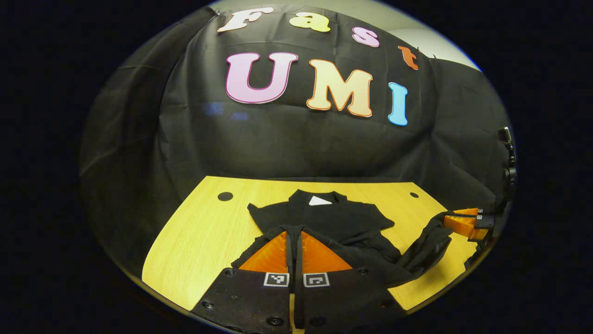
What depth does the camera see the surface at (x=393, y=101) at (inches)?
About 21.8 in
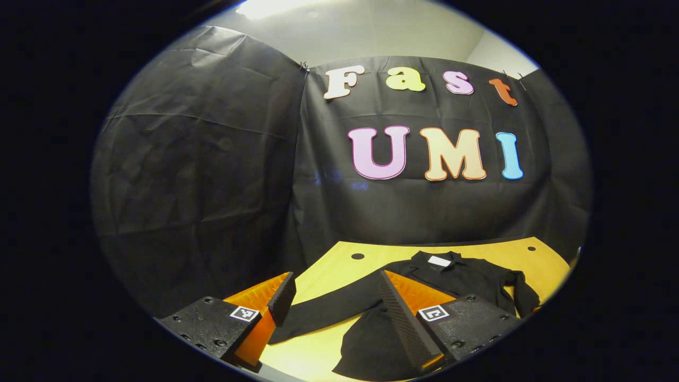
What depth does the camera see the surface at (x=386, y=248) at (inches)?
About 25.6 in
